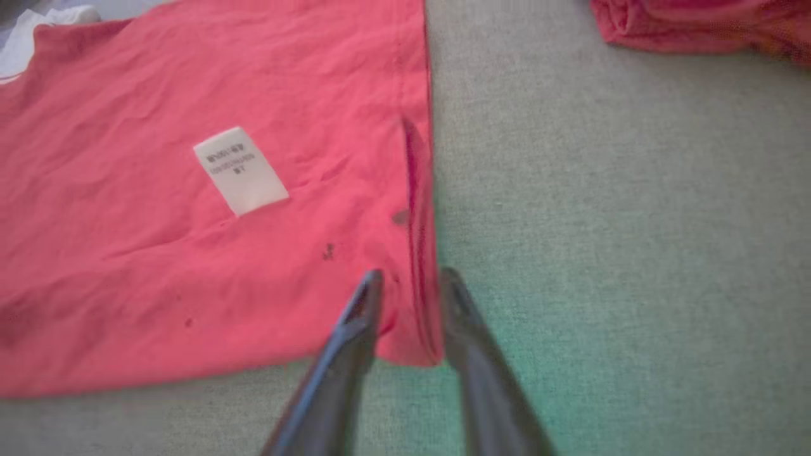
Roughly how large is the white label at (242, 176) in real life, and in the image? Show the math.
Physical size ≈ 3.2 cm
Opposite edges: (216, 135), (262, 205)
Apparent size = √((262 − 216)² + (205 − 135)²) = 84 px
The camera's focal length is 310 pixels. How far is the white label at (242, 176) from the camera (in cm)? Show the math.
Distance from the camera = focal length × physical size ÷ apparent size = 310 × 3.2 ÷ 84 = 11.8 cm
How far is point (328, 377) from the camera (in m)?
0.067
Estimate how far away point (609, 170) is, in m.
0.130
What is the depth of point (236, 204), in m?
0.135
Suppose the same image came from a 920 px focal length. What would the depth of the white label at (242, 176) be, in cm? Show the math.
Distance from the camera = focal length × physical size ÷ apparent size = 920 × 3.2 ÷ 84 = 35.0 cm
